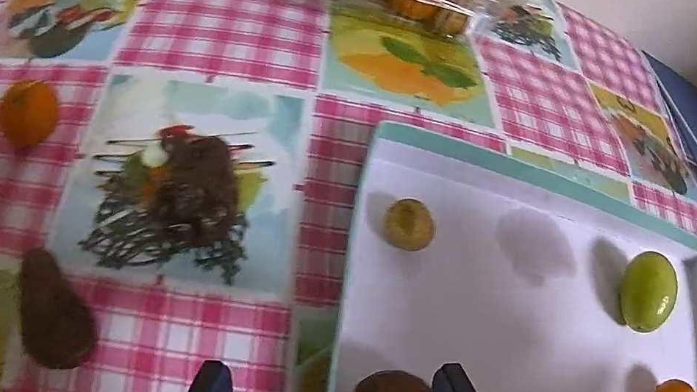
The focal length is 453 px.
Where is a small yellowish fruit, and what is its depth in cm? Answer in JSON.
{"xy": [409, 225], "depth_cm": 20.4}
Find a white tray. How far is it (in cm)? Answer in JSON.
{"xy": [541, 323], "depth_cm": 22.3}
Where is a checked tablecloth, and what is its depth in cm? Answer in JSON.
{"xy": [218, 51], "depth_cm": 24.4}
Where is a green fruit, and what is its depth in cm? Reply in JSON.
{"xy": [648, 291], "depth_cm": 21.4}
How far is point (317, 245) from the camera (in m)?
0.216
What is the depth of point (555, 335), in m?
0.222
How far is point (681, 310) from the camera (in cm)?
25.6
